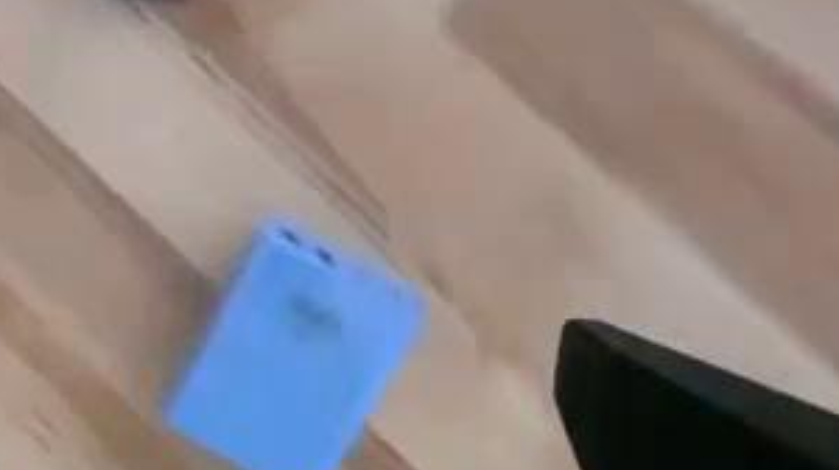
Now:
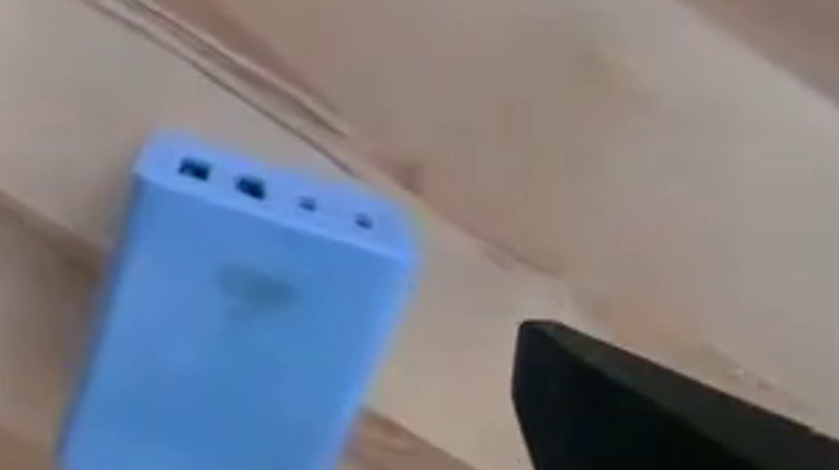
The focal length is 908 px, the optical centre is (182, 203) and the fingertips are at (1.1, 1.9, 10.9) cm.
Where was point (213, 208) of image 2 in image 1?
[299, 261]
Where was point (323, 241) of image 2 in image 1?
[364, 299]
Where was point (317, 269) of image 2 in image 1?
[356, 317]
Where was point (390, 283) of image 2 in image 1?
[400, 337]
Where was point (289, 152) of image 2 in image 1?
[355, 244]
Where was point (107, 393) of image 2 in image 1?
[205, 377]
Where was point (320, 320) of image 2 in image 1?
[350, 354]
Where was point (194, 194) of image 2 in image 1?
[288, 250]
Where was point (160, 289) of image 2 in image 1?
[253, 312]
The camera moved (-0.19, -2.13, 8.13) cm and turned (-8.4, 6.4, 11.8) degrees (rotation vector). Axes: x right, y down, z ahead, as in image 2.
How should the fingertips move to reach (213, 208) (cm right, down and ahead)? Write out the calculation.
Match in image 1: (299, 261)
Lens distortion: small
Corrected for the turn = (299, 261) rotated by (8.4, -6.4, -11.8) degrees = (193, 114)
Parallax in y = 114 - 208 = -94 px
Pixels from centre = 114 - 203 = -89 px
Depth = (focal length × move down - pixels from centre × move ahead) / parallax = (908 × (-2.13) - (-89) × 8.13) / (-94) = (-1934.04 - (-723.57)) / (-94) = -1210.47 / (-94) = 12.9 cm
Right of the camera = (x - centre x) × depth / focal length = (213 - 182) × 12.9 / 908 = 0.4 cm
Down from the camera = (y - centre y) × depth / focal length = (208 - 203) × 12.9 / 908 = 0.1 cm
From the fingertips = (right, down, depth) - fingertips = (0.4, 0.1, 12.9) - (1.1, 1.9, 10.9) = (-0.7, -1.8, 2.0) cm
Is that point where the fingertips would close? no
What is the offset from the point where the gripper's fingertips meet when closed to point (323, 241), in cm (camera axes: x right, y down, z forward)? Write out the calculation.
Match in image 1: (364, 299)
Lens distortion: small
Corrected for the turn = (364, 299) rotated by (8.4, -6.4, -11.8) degrees = (263, 138)
Parallax in y = 138 - 241 = -103 px
Pixels from centre = 138 - 203 = -65 px
Depth = (focal length × move down - pixels from centre × move ahead) / parallax = (908 × (-2.13) - (-65) × 8.13) / (-103) = (-1934.04 - (-528.45)) / (-103) = -1405.59 / (-103) = 13.6 cm
Right of the camera = (x - centre x) × depth / focal length = (323 - 182) × 13.6 / 908 = 2.1 cm
Down from the camera = (y - centre y) × depth / focal length = (241 - 203) × 13.6 / 908 = 0.6 cm
From the fingertips = (right, down, depth) - fingertips = (2.1, 0.6, 13.6) - (1.1, 1.9, 10.9) = (1.0, -1.3, 2.7) cm
Is that point where the fingertips would close? no
